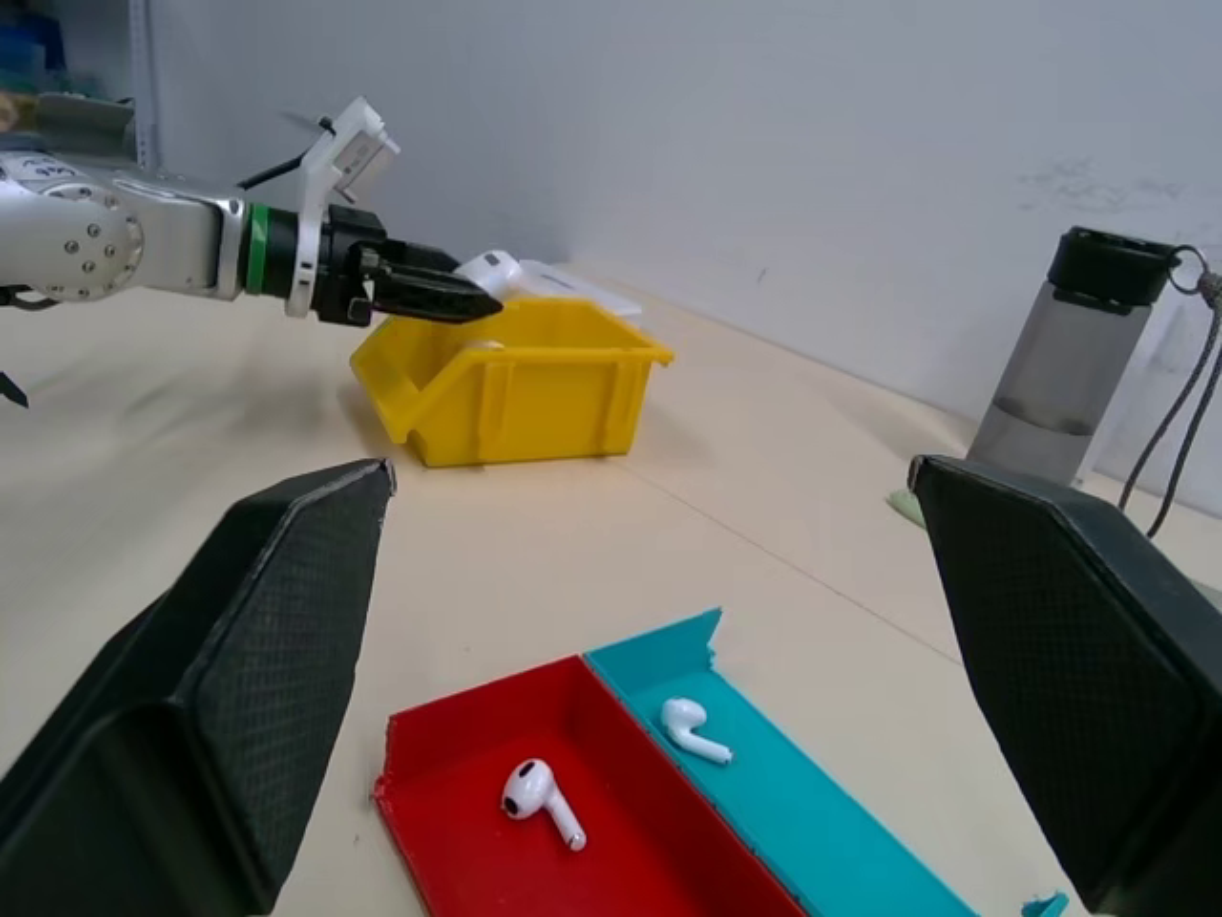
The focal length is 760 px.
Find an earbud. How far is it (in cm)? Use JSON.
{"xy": [684, 715], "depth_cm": 28.6}
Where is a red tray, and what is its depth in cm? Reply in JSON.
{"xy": [659, 854], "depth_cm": 23.6}
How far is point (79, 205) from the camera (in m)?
0.322
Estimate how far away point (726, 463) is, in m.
0.543
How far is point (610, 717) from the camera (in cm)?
25.8
